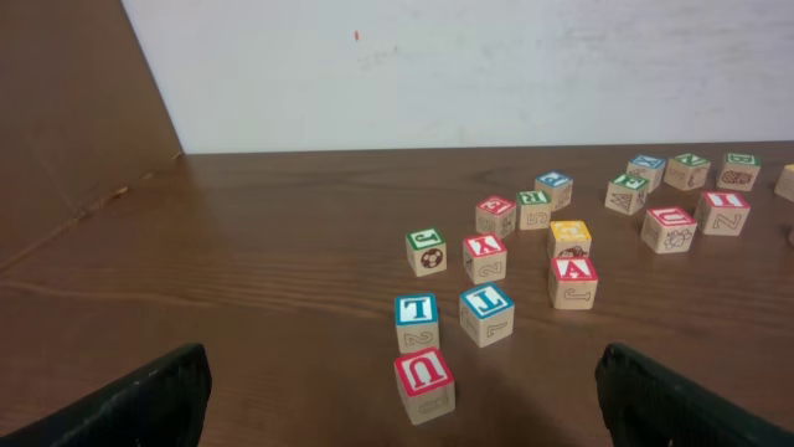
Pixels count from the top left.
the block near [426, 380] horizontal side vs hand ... right
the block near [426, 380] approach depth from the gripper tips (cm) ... 11
